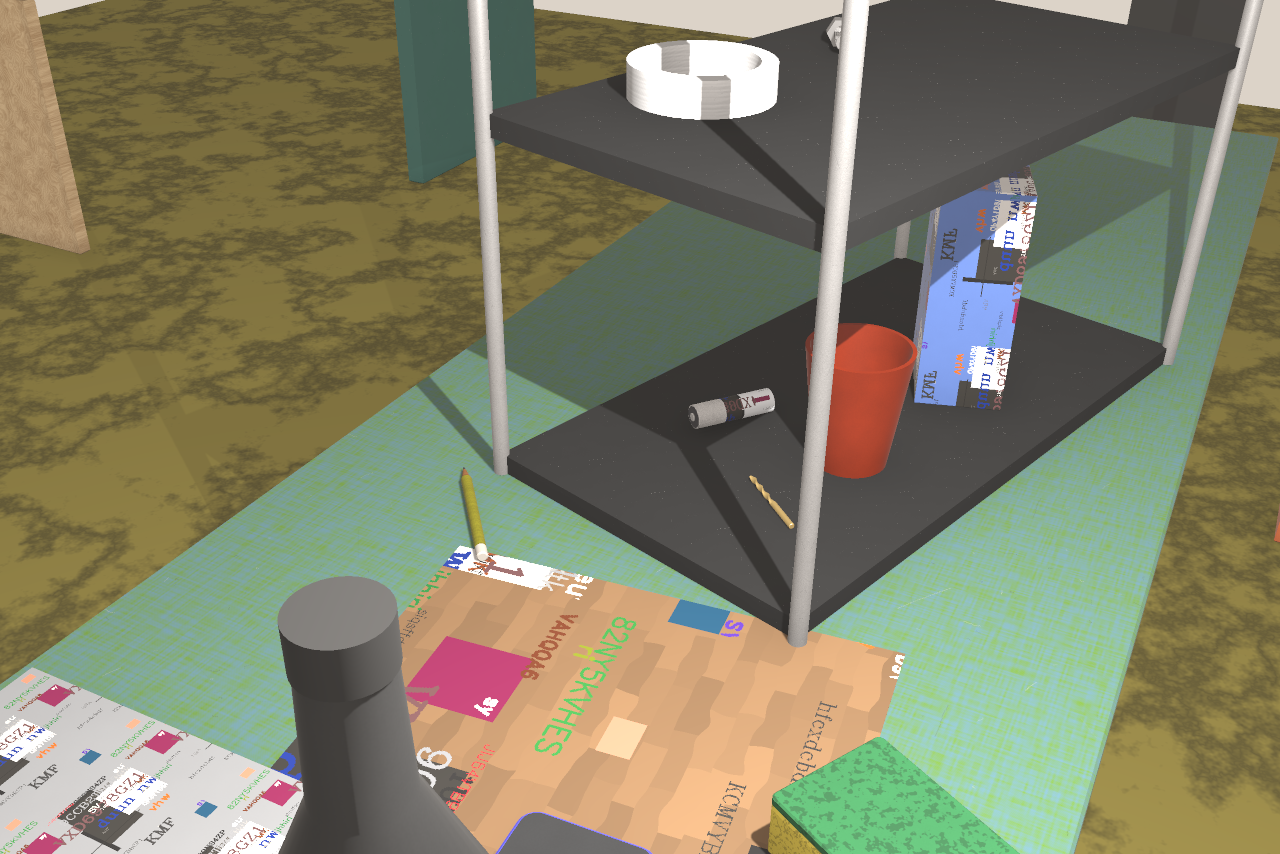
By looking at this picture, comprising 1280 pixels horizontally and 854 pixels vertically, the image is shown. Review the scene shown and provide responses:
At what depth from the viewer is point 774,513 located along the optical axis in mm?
874

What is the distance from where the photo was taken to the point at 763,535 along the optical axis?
33.55 inches

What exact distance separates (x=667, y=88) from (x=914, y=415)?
0.338 m

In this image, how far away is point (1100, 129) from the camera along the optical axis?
834 millimetres

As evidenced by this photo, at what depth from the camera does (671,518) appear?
2.848ft

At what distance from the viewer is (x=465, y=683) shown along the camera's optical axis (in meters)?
0.749

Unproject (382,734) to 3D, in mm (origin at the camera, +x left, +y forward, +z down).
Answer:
(67, 338, 80)

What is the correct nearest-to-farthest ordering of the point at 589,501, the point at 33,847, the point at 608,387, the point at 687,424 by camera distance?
1. the point at 33,847
2. the point at 589,501
3. the point at 687,424
4. the point at 608,387

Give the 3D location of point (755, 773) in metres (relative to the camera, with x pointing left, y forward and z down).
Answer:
(-0.062, 0.690, 0.185)

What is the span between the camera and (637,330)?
1.144 metres

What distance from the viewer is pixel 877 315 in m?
1.140

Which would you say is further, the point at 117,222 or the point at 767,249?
the point at 117,222

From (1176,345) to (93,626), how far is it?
861 mm

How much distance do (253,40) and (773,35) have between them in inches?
182.51

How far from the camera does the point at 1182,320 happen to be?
3.530 ft

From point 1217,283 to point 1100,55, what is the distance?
39.7 centimetres

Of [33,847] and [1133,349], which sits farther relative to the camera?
[1133,349]
